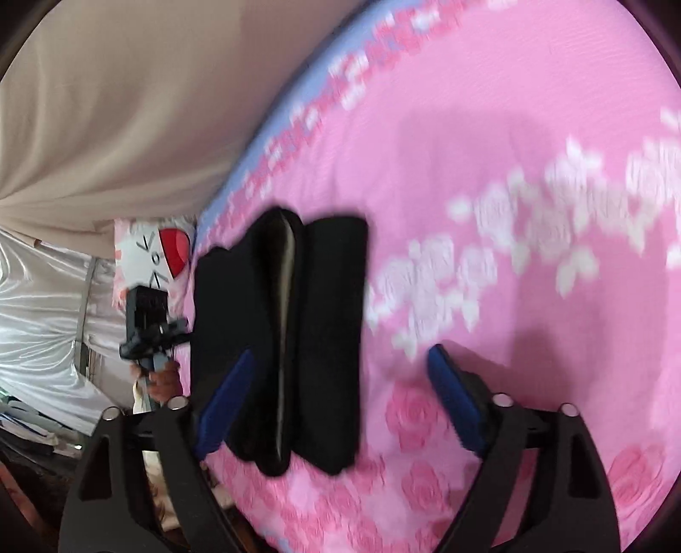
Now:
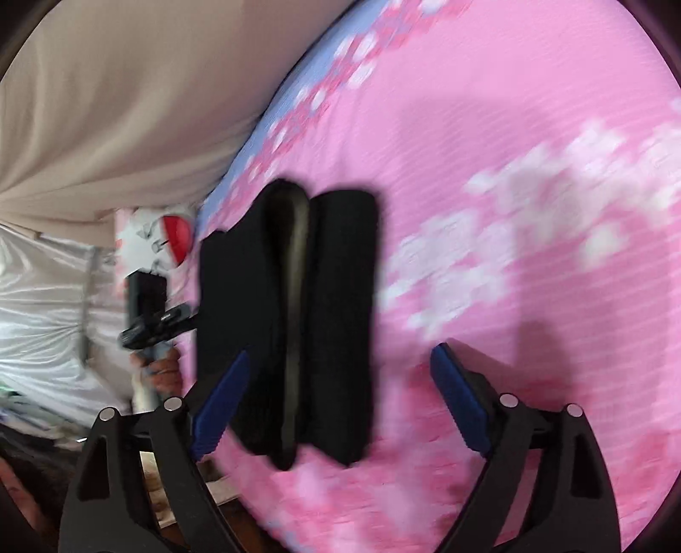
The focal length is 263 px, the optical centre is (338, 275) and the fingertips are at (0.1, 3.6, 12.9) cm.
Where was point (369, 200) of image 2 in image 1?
[360, 225]
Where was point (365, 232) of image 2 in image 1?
[354, 254]
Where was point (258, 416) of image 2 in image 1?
[249, 427]
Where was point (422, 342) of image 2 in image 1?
[408, 356]
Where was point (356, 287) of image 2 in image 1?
[345, 304]
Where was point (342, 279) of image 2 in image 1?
[333, 297]
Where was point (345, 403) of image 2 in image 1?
[335, 414]
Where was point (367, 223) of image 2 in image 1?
[355, 248]
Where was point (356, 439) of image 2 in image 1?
[344, 448]
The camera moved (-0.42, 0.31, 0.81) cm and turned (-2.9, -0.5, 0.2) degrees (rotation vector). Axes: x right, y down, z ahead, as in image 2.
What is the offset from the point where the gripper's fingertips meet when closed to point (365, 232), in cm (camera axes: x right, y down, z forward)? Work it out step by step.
In image 1: (354, 254)
Lens distortion: small
Without the rotation = (354, 254) rotated by (2.9, 0.5, -0.2) degrees = (356, 240)
Disparity in x = 356 - 365 = -9 px, too small to triangulate
Estimated depth ~ 15.5 cm
Right of the camera = (x - centre x) * depth / focal length = (365 - 338) * 15.5 / 263 = 1.6 cm
Down from the camera = (y - centre y) * depth / focal length = (232 - 275) * 15.5 / 263 = -2.5 cm
From the fingertips = (right, down, depth) - fingertips = (1.6, -2.5, 15.5) - (0.1, 3.6, 12.9) = (1.5, -6.1, 2.6) cm
Between the fingers? no
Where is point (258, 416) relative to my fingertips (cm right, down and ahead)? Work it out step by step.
In image 1: (249, 427)
Lens distortion: too large to triangulate
Estimated depth ~ 16.6 cm
Right of the camera ~ -5.9 cm
Down from the camera ~ 10.3 cm
From the fingertips = (right, down, depth) - fingertips = (-5.9, 10.3, 16.6) - (0.1, 3.6, 12.9) = (-6.0, 6.7, 3.7) cm
Between the fingers? no
